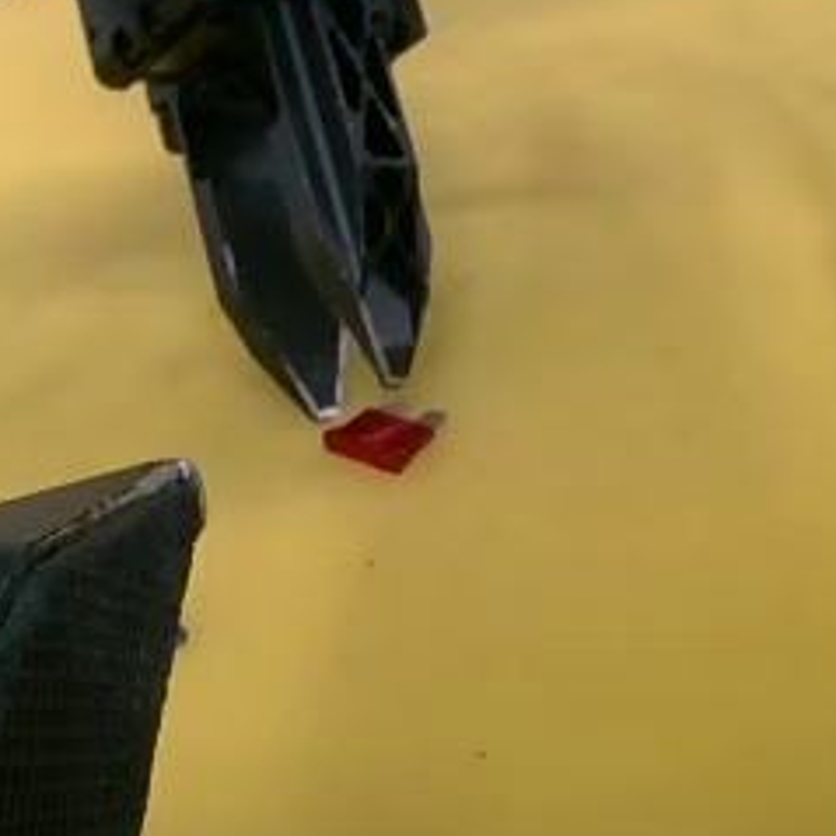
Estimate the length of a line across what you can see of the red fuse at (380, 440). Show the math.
Actual span ≈ 2.0 cm
Edges: (323, 437), (424, 444)
Span in pixels = √((424 - 323)² + (444 - 437)²) = 101 px
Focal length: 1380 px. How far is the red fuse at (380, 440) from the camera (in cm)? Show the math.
Depth = focal length · actual span / span in pixels = 1380 · 2.0 / 101 = 27.3 cm
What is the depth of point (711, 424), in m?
0.262
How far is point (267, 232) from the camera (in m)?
0.280
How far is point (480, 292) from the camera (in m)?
0.310
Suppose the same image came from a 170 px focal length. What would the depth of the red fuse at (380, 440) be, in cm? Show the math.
Depth = focal length · actual span / span in pixels = 170 · 2.0 / 101 = 3.4 cm
